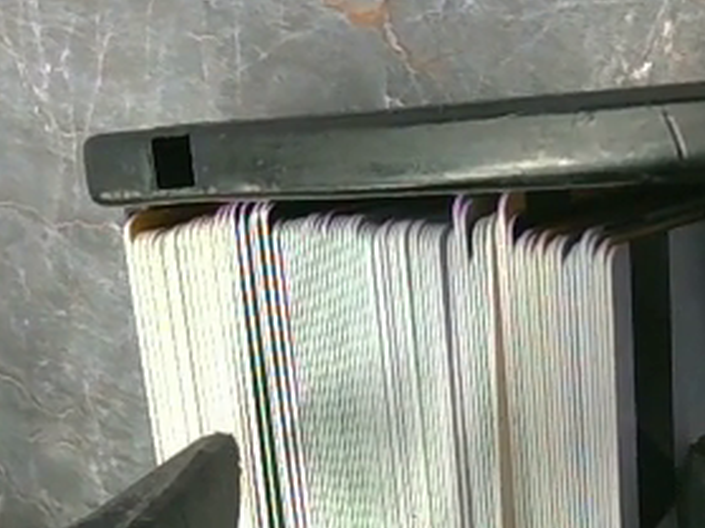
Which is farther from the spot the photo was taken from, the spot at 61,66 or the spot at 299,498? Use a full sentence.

In terms of distance to the camera, between the spot at 61,66 and the spot at 299,498 the larger belongs to the spot at 61,66.

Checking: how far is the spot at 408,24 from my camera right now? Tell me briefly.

The depth of the spot at 408,24 is 20.2 cm.

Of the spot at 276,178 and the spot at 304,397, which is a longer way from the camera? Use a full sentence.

Of the pair the spot at 276,178 and the spot at 304,397, the one farther out is the spot at 304,397.

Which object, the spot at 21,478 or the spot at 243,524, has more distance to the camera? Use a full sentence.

Between the spot at 21,478 and the spot at 243,524, the one lying at greater depth is the spot at 21,478.

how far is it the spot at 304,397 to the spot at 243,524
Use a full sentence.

In the real scene, the spot at 304,397 and the spot at 243,524 are separated by 2.8 cm, point to point.

